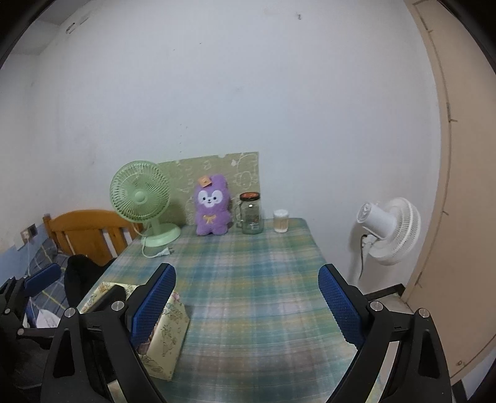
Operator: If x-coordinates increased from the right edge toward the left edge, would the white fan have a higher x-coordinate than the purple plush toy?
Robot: no
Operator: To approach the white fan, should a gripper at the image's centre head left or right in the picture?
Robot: right
